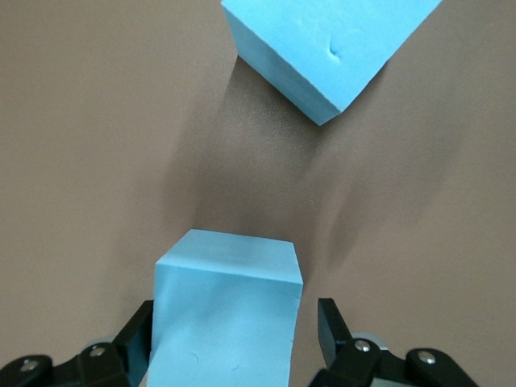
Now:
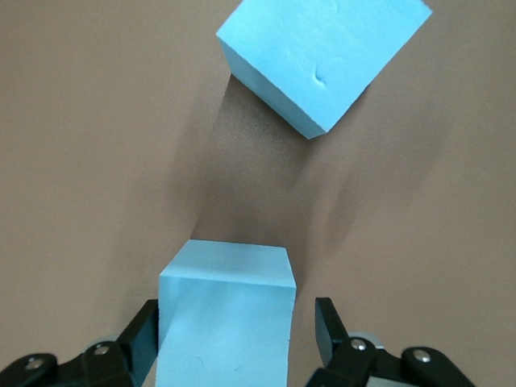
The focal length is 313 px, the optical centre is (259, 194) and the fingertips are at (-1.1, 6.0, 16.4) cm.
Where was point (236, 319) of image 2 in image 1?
[236, 314]
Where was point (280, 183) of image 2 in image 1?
[289, 172]
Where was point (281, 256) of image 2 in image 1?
[288, 251]
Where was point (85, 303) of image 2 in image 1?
[82, 303]
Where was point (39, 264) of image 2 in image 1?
[36, 262]
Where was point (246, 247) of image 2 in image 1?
[251, 239]
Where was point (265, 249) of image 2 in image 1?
[271, 242]
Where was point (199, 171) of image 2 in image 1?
[203, 159]
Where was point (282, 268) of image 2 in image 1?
[288, 262]
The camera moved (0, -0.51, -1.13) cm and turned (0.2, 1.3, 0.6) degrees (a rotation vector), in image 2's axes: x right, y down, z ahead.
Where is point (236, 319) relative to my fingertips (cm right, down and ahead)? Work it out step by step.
Same point in image 1: (236, 314)
Lens distortion: small
Without the rotation = (236, 314) rotated by (-0.2, -1.3, -0.6) degrees = (230, 316)
Shift in x = 230 - 236 = -6 px, too small to triangulate
Depth by eye ≈ 13.4 cm
Right of the camera = (x - centre x) * depth / focal length = (236 - 259) * 13.4 / 313 = -1.0 cm
Down from the camera = (y - centre y) * depth / focal length = (319 - 194) * 13.4 / 313 = 5.4 cm
From the fingertips = (right, down, depth) - fingertips = (-1.0, 5.4, 13.4) - (-1.1, 6.0, 16.4) = (0.1, -0.6, -3.0) cm
Is that point where the fingertips would close? maybe
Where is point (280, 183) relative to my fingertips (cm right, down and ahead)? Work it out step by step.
Same point in image 1: (289, 172)
Lens distortion: small
Without the rotation = (289, 172) rotated by (-0.2, -1.3, -0.6) degrees = (282, 173)
Shift in y = 173 - 183 = -10 px
Pixels from centre = 173 - 194 = -21 px
Depth = (focal length * move down - pixels from centre * move ahead) / shift = (313 * (-0.51) - (-21) * (-1.13)) / (-10) = (-159.63 - 23.73) / (-10) = -183.36 / (-10) = 18.3 cm
Right of the camera = (x - centre x) * depth / focal length = (280 - 259) * 18.3 / 313 = 1.2 cm
Down from the camera = (y - centre y) * depth / focal length = (183 - 194) * 18.3 / 313 = -0.6 cm
From the fingertips = (right, down, depth) - fingertips = (1.2, -0.6, 18.3) - (-1.1, 6.0, 16.4) = (2.3, -6.6, 1.9) cm
Is that point where the fingertips would close? no
